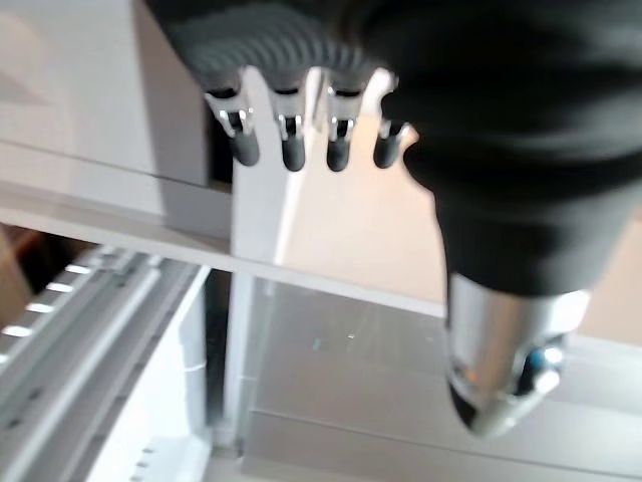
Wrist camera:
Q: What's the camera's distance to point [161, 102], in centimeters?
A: 25.6
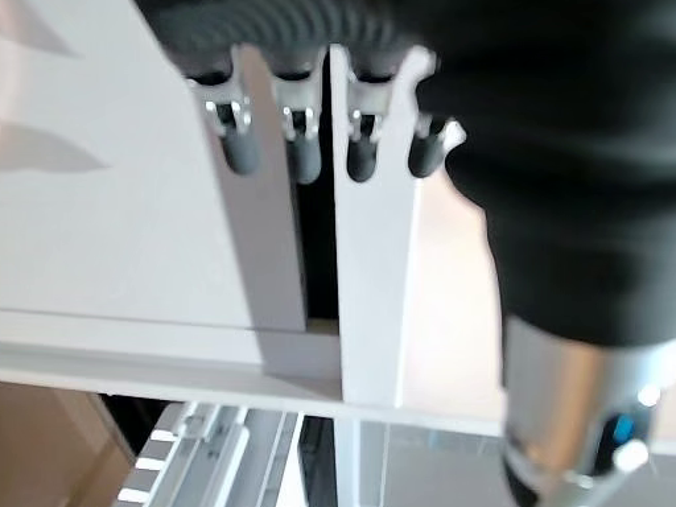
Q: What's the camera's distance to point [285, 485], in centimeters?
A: 43.9
